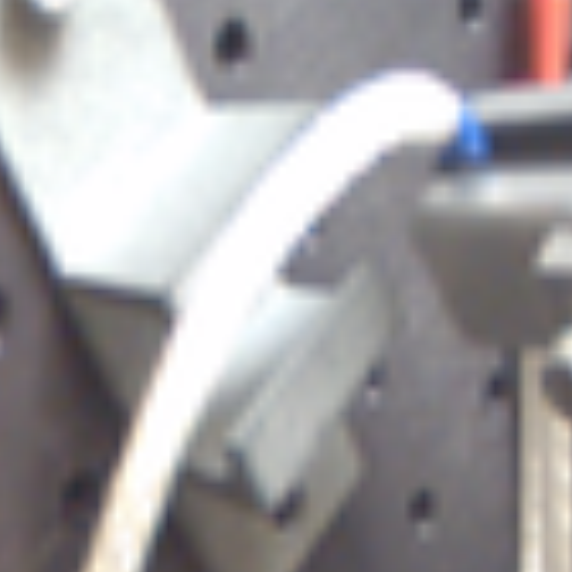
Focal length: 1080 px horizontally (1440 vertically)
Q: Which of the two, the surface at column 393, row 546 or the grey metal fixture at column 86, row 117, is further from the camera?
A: surface at column 393, row 546
